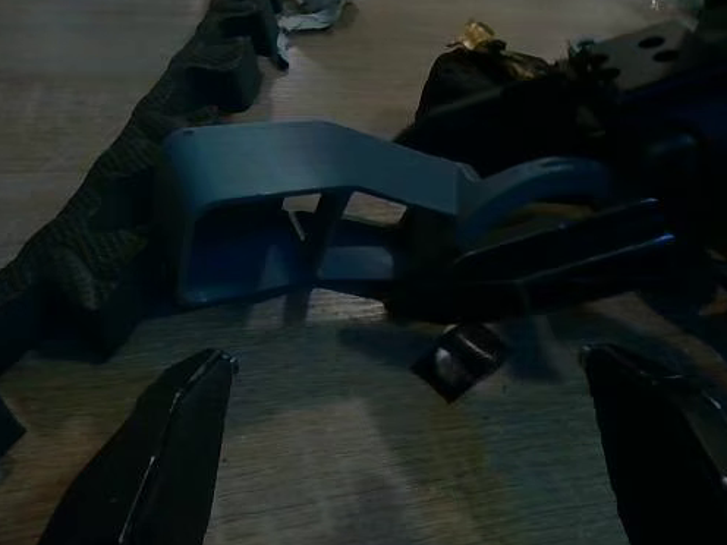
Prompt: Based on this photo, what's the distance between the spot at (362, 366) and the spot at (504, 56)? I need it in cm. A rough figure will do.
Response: 16

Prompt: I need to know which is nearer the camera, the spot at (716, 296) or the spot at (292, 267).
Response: spot at (292, 267)

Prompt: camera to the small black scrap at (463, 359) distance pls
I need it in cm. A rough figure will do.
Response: 18

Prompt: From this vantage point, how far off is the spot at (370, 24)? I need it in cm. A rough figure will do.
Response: 38

